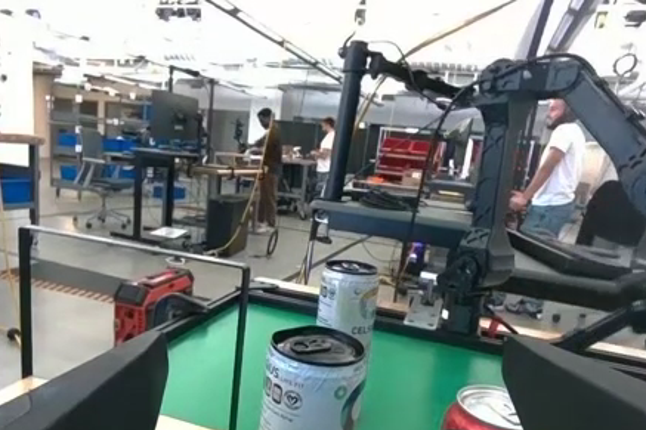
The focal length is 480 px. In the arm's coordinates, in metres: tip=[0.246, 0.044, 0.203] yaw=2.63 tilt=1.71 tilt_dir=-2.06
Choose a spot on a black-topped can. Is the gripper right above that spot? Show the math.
Black-topped can: pixel (314, 381)
Spot straight below the gripper: below the image
Error right in the image ≈ 0.007 m
Error up in the image ≈ 0.127 m
Image right, in the arm's axes = (cos(yaw), sin(yaw)) = (cos(2.63), sin(2.63)) = (-0.872, 0.490)
Image up, in the arm's axes = (-sin(yaw), cos(yaw)) = (-0.490, -0.872)
Move = error right × image right + error up × image up = 0.007 × (-0.872, 0.490) + 0.127 × (-0.490, -0.872) = (-0.068, -0.107) m
Target = tip + move = (0.246, 0.044) + (-0.068, -0.107) = (0.178, -0.063) m
Length of the move = √((-0.068)² + (-0.107)²) = 0.127 m
Lined up (within 0.02 m)? 0.127 ≥ 0.02, so no
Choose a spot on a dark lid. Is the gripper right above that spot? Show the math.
Dark lid: pixel (321, 346)
Spot straight below the gripper: below the image
Error right in the image ≈ 0.011 m
Error up in the image ≈ 0.150 m
Image right, in the arm's axes = (cos(yaw), sin(yaw)) = (cos(2.63), sin(2.63)) = (-0.872, 0.490)
Image up, in the arm's axes = (-sin(yaw), cos(yaw)) = (-0.490, -0.872)
Move = error right × image right + error up × image up = 0.011 × (-0.872, 0.490) + 0.150 × (-0.490, -0.872) = (-0.083, -0.125) m
Target = tip + move = (0.246, 0.044) + (-0.083, -0.125) = (0.163, -0.081) m
Length of the move = √((-0.083)² + (-0.125)²) = 0.150 m
Lined up (within 0.02 m)? 0.150 ≥ 0.02, so no
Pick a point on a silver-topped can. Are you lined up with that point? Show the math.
Silver-topped can: pixel (351, 275)
Spot straight below the gripper: below the image
Error right in the image ≈ 0.047 m
Error up in the image ≈ 0.336 m
Image right, in the arm's axes = (cos(yaw), sin(yaw)) = (cos(2.63), sin(2.63)) = (-0.872, 0.490)
Image up, in the arm's axes = (-sin(yaw), cos(yaw)) = (-0.490, -0.872)
Move = error right × image right + error up × image up = 0.047 × (-0.872, 0.490) + 0.336 × (-0.490, -0.872) = (-0.206, -0.270) m
Target = tip + move = (0.246, 0.044) + (-0.206, -0.270) = (0.040, -0.226) m
Length of the move = √((-0.206)² + (-0.270)²) = 0.340 m
Lined up (within 0.02 m)? 0.340 ≥ 0.02, so no
